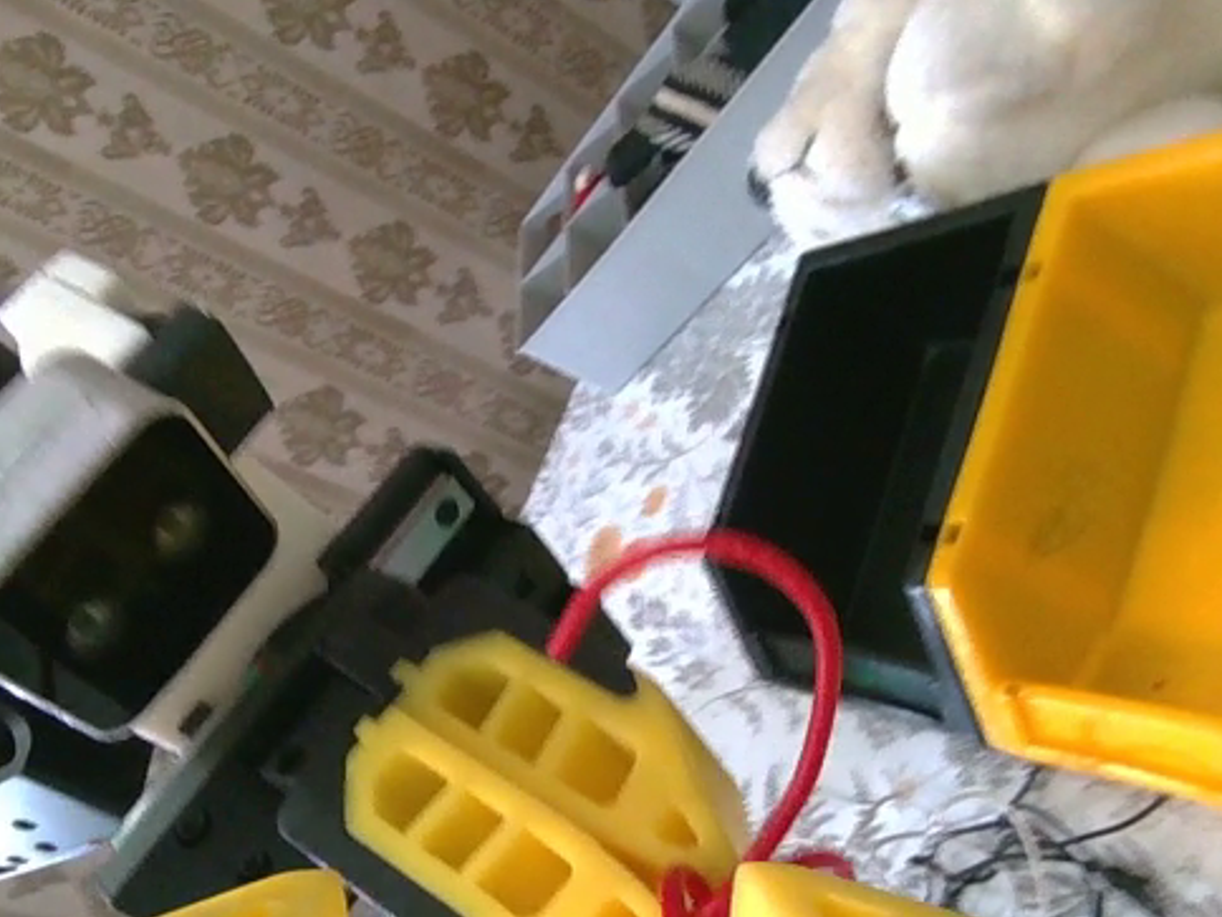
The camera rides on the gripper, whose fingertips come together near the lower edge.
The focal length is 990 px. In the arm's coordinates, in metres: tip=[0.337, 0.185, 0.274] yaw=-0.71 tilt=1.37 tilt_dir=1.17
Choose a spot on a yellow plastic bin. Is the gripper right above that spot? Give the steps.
Yellow plastic bin: at (1129, 577)
Where the gripper would land: right of the picture
Offset right in the picture ≈ -0.015 m
Offset up in the picture ≈ 0.173 m
Picture right, in the arm's axes = (cos(yaw), sin(yaw)) = (cos(-0.71), sin(-0.71)) = (0.758, -0.652)
Picture up, in the arm's axes = (-sin(yaw), cos(yaw)) = (0.652, 0.758)
Move = offset right × picture right + offset up × picture up = -0.015 × (0.758, -0.652) + 0.173 × (0.652, 0.758) = (0.101, 0.141) m
Goal = tip + move = (0.337, 0.185) + (0.101, 0.141) = (0.438, 0.326) m
Distance to move = √(0.101² + 0.141²) = 0.173 m
Lined up (within 0.02 m)? 0.173 ≥ 0.02, so no
